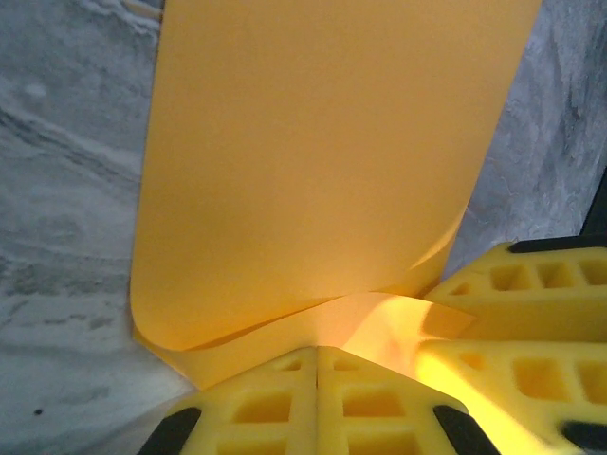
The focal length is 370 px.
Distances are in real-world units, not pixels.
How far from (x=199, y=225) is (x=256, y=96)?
0.024 m

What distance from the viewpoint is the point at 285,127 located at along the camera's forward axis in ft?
0.223

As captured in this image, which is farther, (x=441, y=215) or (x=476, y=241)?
(x=476, y=241)

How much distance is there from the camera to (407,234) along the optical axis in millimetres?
107

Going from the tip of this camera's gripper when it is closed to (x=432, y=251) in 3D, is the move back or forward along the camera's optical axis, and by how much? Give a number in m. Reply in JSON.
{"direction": "forward", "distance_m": 0.027}

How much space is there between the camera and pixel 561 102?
0.168m

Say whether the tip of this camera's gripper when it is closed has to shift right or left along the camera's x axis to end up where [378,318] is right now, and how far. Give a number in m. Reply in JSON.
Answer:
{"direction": "right", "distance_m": 0.019}

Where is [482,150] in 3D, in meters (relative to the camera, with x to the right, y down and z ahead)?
(0.059, -0.026, 0.125)

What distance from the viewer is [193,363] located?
6.8cm

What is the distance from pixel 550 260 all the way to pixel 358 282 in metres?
0.061

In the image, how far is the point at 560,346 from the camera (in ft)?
0.298

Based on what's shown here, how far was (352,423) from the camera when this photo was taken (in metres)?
0.059

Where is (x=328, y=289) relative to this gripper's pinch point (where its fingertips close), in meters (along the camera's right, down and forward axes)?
(0.004, -0.020, -0.003)

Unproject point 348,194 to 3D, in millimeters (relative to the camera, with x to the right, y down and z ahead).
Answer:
(9, -8, 85)

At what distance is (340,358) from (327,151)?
45 millimetres

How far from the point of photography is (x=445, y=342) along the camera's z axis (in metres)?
0.099

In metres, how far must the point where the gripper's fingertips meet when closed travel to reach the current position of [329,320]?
0.012

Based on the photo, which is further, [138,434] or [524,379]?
[524,379]

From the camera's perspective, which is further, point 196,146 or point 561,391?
point 561,391

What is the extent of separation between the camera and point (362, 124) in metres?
0.082

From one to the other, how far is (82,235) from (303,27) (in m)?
0.049

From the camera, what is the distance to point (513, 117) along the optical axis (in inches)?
5.37

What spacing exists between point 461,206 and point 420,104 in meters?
0.046

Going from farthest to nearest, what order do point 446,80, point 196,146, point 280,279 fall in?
point 446,80 > point 280,279 > point 196,146

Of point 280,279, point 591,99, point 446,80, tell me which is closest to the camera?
point 280,279

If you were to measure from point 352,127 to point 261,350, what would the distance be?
52 mm

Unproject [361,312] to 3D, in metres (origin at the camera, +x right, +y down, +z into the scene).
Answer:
(0.015, 0.023, 0.101)
